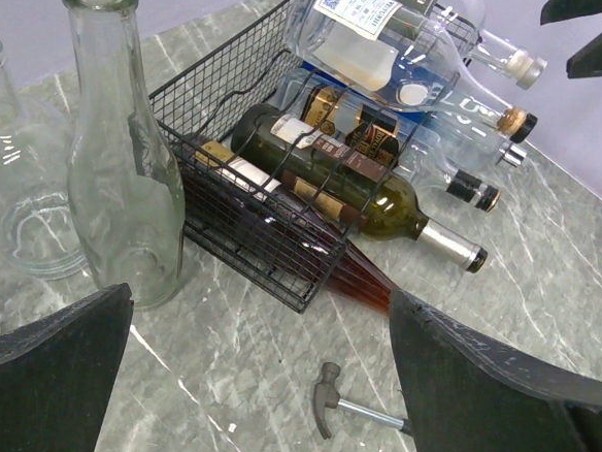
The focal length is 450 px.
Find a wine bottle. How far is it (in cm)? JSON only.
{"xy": [267, 131], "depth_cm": 46.7}
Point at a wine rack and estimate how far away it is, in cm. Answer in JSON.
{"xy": [200, 102], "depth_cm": 55.5}
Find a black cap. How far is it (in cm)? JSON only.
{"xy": [531, 119], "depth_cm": 40.9}
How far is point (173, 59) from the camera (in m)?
0.594
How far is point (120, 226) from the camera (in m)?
0.310
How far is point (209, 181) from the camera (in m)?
0.418
